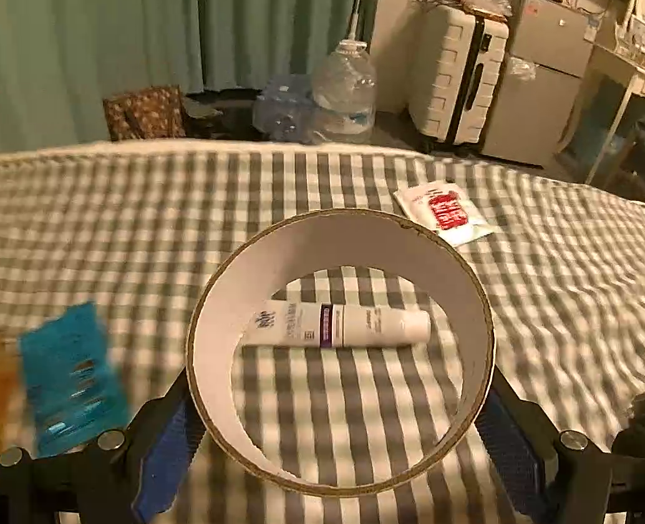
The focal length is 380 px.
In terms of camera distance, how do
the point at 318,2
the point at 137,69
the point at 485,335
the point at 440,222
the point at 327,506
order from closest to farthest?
the point at 485,335 → the point at 327,506 → the point at 440,222 → the point at 137,69 → the point at 318,2

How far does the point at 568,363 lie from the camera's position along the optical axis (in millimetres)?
213

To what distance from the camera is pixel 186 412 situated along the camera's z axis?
0.09 metres

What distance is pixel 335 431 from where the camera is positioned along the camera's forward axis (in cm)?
18.6

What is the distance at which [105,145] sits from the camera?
13.14 inches

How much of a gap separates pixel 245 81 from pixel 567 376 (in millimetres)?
1938

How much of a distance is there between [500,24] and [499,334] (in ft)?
4.62

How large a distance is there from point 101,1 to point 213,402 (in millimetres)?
1347

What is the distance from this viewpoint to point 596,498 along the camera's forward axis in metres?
0.05

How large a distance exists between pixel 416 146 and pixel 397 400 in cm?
152.6

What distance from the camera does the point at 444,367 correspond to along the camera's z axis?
0.700 ft

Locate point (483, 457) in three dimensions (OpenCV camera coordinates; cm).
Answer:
(8.7, 10.7, 17.6)

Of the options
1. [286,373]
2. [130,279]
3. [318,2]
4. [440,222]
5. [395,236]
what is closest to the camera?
[395,236]

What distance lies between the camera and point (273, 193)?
0.960ft

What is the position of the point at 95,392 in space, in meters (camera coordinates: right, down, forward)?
(-0.127, 0.072, 0.177)

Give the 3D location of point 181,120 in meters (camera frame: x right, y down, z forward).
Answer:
(-0.580, -0.575, 1.416)

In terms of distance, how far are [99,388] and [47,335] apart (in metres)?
0.06

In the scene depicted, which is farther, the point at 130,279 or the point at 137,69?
the point at 137,69

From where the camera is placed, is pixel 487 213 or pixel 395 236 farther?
pixel 487 213

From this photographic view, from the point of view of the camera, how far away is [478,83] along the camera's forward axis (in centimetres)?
130.1

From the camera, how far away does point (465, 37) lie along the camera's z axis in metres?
1.17

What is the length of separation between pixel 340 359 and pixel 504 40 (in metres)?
1.47

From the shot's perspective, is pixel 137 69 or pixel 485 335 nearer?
pixel 485 335
